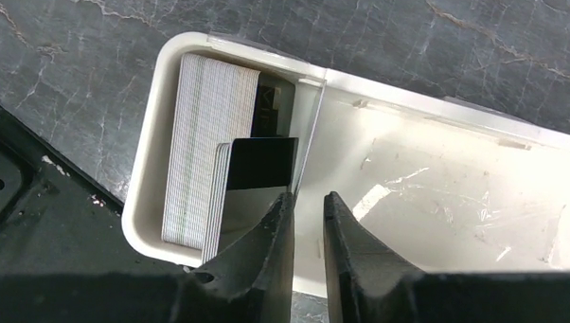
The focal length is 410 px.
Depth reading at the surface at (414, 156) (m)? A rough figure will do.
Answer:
about 0.23 meters
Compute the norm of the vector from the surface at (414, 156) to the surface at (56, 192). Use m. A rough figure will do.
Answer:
about 0.21 meters
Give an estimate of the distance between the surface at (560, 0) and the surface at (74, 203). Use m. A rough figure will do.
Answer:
about 0.30 meters
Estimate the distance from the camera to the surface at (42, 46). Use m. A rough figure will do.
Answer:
about 0.24 meters
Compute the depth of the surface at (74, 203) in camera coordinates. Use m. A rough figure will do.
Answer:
about 0.24 meters
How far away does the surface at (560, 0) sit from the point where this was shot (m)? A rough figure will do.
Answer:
about 0.22 meters
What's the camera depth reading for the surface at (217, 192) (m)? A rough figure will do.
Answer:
about 0.18 meters
